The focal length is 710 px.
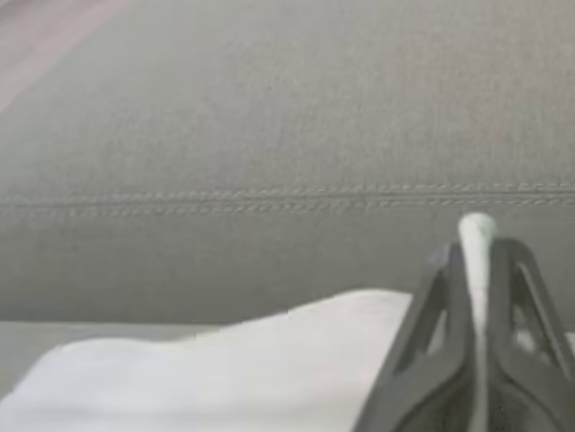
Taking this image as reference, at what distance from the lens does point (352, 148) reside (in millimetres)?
382

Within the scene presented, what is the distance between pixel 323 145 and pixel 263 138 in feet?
0.119

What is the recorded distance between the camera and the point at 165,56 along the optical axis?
1.645 feet

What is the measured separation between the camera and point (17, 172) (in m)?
0.461

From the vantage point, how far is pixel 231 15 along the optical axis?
0.522 metres

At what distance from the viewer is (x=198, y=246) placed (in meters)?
0.406

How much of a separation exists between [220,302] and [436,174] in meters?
0.139

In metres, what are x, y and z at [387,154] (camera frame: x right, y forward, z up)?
(0.052, 0.372, 0.033)

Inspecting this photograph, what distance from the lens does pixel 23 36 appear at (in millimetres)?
1774

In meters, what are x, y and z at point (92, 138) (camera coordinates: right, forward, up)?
(-0.109, 0.453, 0.045)

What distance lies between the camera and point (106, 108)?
18.48 inches

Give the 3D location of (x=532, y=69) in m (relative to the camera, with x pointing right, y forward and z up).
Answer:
(0.136, 0.379, 0.083)

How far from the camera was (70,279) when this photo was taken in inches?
17.33

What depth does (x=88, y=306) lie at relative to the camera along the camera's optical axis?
440 millimetres
